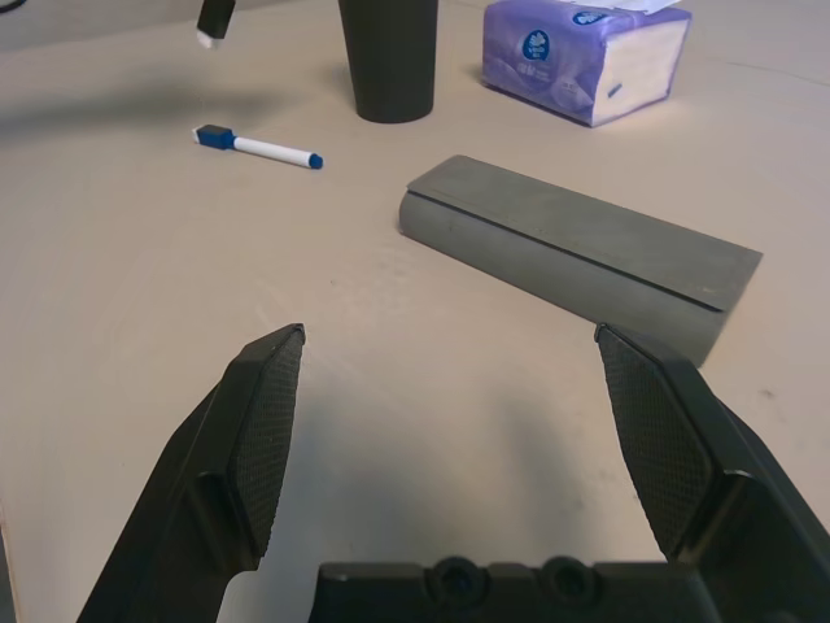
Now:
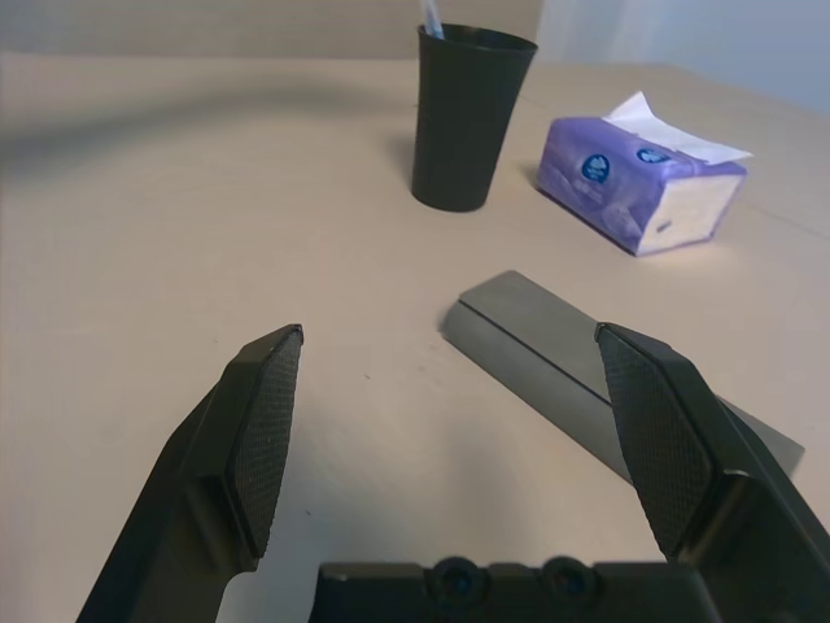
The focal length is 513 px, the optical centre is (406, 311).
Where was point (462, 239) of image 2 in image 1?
[412, 145]
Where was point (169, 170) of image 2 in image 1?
[108, 138]
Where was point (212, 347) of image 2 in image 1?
[171, 283]
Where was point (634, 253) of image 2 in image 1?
[589, 124]
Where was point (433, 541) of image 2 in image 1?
[408, 409]
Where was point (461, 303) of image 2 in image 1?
[410, 193]
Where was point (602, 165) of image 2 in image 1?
[541, 41]
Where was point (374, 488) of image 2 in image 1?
[344, 374]
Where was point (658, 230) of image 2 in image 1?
[609, 95]
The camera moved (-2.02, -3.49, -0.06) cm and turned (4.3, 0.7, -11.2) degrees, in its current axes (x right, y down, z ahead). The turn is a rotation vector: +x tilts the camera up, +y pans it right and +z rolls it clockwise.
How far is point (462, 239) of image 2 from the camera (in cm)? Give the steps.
In image 1: (412, 145)
Lens distortion: small
Corrected for the turn = (412, 145) rotated by (-4.3, -0.7, 11.2) degrees = (433, 190)
Disparity in y = 190 - 239 = -49 px
Pixels from centre = 190 - 311 = -121 px
Depth = (focal length · move down - pixels from centre · move ahead) / disparity = (513 · (-3.49) - (-121) · (-0.06)) / (-49) = (-1790.37 - 7.26) / (-49) = -1797.63 / (-49) = 36.7 cm
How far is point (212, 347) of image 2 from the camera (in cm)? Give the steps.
In image 1: (171, 283)
Lens distortion: small
Corrected for the turn = (171, 283) rotated by (-4.3, -0.7, 11.2) degrees = (171, 275)
Disparity in y = 275 - 347 = -72 px
Pixels from centre = 275 - 311 = -36 px
Depth = (focal length · move down - pixels from centre · move ahead) / disparity = (513 · (-3.49) - (-36) · (-0.06)) / (-72) = (-1790.37 - 2.16) / (-72) = -1792.53 / (-72) = 24.9 cm
